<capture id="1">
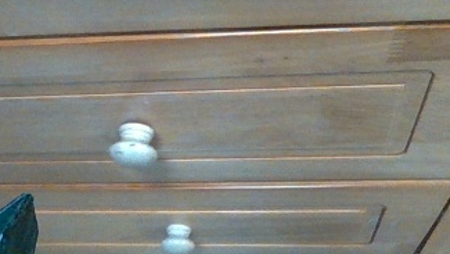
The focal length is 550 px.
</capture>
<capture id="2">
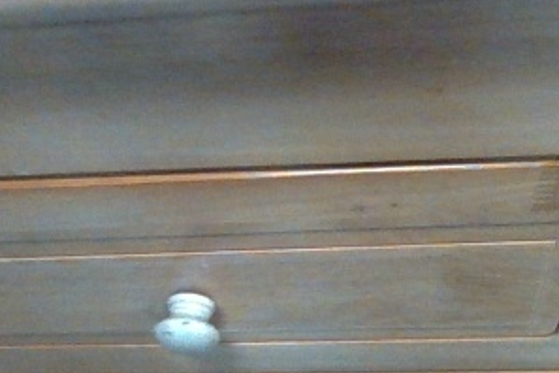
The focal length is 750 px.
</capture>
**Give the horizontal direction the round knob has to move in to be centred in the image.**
Right

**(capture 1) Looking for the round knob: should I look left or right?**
Left

